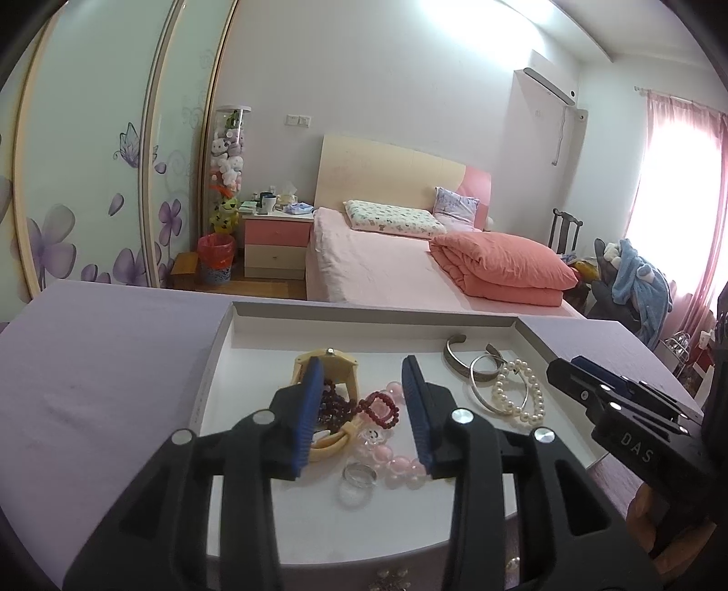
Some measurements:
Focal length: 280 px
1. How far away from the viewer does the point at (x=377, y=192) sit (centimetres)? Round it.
201 cm
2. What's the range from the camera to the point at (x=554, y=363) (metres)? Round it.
0.15 m
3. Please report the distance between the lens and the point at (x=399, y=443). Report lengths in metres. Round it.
0.17 m
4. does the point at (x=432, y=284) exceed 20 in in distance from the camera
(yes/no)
yes
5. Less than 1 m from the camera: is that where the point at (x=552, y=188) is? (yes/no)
no
